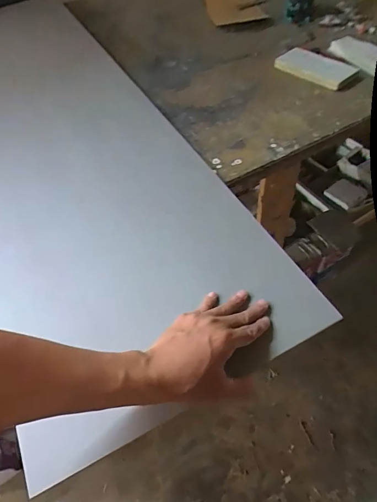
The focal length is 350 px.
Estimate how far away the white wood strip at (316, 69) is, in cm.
79.3
